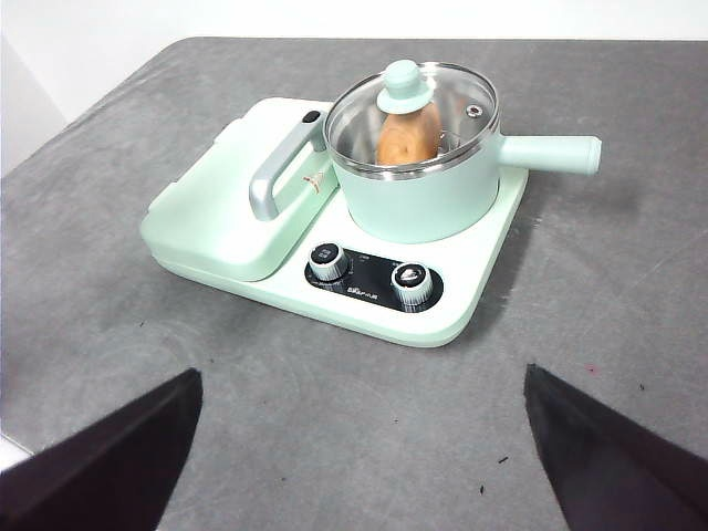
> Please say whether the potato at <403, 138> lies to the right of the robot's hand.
yep
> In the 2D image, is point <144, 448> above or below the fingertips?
below
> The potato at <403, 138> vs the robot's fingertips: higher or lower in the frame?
higher
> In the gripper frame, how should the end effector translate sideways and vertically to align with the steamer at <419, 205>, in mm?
48 mm right and 35 mm down
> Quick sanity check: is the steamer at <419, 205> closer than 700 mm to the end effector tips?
yep
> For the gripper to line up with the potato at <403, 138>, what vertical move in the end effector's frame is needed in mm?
16 mm up
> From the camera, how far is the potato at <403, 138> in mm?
439 mm
